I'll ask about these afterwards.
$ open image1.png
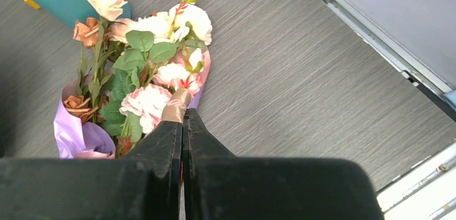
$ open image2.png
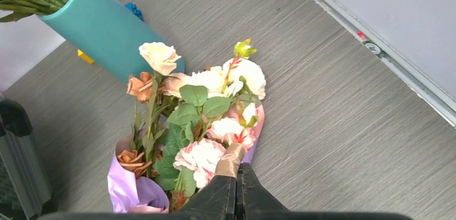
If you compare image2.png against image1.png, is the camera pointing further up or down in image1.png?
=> Down.
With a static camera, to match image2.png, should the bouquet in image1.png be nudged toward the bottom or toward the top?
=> Toward the bottom.
